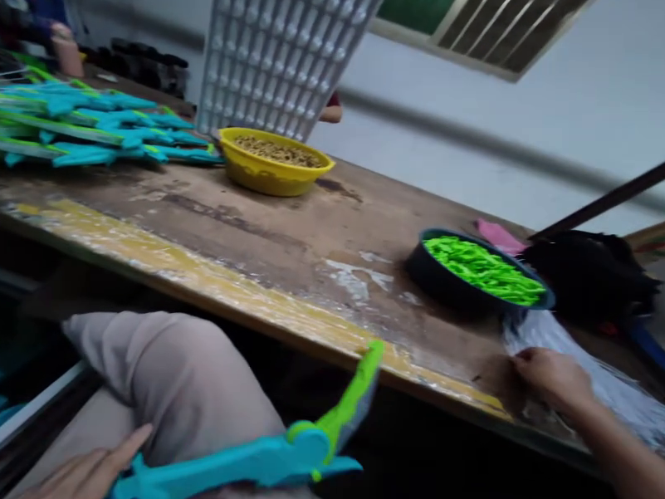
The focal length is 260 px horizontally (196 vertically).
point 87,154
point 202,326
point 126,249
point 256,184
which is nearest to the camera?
point 202,326

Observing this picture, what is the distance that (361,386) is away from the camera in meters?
0.330

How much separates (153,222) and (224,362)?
1.121ft

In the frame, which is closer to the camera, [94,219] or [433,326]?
[94,219]

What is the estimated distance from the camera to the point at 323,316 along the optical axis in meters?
0.399

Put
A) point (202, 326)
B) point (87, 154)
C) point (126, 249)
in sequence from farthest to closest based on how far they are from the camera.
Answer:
point (87, 154)
point (126, 249)
point (202, 326)

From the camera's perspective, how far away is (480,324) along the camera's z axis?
0.567m

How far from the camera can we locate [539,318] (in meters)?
0.619

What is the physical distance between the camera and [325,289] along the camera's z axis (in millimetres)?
455

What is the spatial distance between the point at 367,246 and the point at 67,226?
0.583 metres

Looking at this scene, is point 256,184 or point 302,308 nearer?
point 302,308

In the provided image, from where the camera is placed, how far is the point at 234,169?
637 mm

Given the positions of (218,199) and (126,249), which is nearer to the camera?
(126,249)

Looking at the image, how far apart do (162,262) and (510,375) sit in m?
0.613

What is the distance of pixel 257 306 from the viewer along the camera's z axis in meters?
0.358

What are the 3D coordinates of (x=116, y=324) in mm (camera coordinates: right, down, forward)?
(-308, 143, 309)

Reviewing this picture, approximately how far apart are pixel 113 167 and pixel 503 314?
0.954 metres

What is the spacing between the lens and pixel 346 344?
374mm

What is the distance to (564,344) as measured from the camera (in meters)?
0.570

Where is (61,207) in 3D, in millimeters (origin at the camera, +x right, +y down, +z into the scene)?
(-443, -95, 356)

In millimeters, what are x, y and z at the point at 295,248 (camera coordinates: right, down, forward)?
(-78, -3, 525)

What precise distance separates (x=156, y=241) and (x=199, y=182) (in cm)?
30.2

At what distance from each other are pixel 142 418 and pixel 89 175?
0.574 meters
